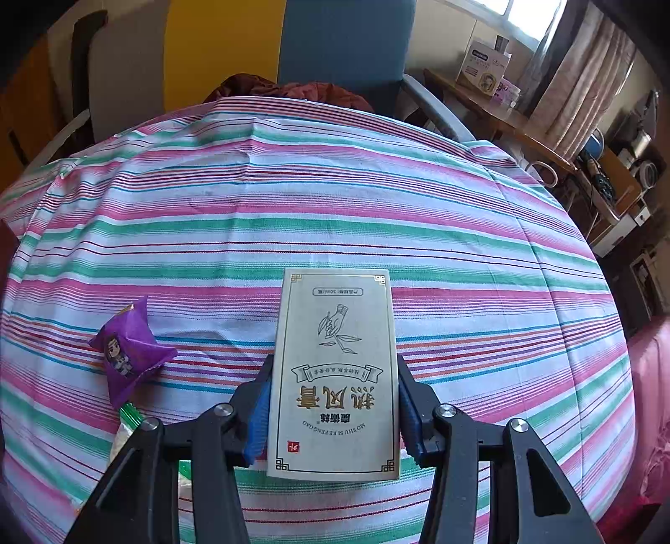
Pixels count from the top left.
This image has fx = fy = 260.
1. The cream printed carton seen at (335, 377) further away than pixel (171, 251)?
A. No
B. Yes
A. No
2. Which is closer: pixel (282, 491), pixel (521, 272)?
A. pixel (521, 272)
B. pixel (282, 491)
B. pixel (282, 491)
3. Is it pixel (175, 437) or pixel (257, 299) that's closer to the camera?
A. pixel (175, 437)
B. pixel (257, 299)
A. pixel (175, 437)
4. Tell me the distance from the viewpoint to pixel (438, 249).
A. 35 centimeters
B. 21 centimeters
B. 21 centimeters
